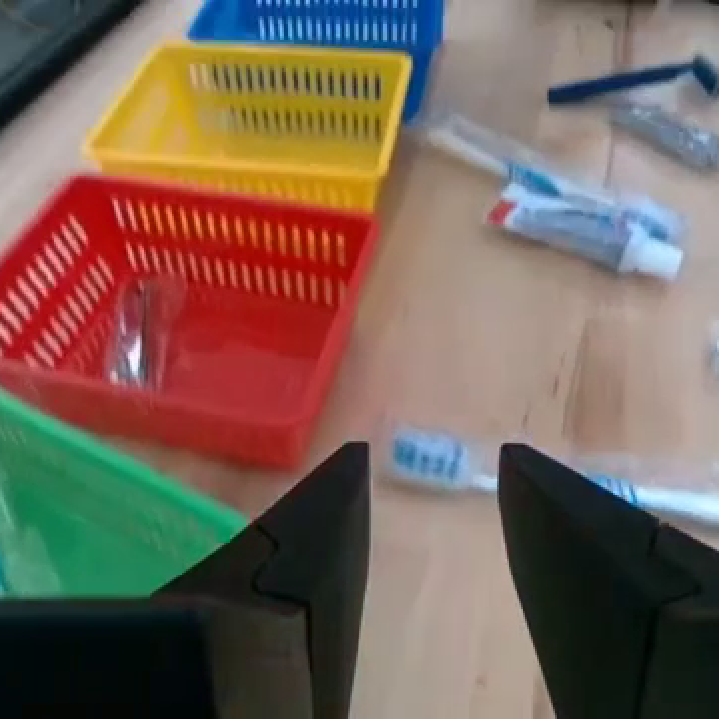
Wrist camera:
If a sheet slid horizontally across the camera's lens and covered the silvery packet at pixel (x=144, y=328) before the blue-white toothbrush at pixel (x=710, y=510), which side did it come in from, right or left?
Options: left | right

left

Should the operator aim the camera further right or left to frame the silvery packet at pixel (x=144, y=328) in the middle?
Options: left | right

left

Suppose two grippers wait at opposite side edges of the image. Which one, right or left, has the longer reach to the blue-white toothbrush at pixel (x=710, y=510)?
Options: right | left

left

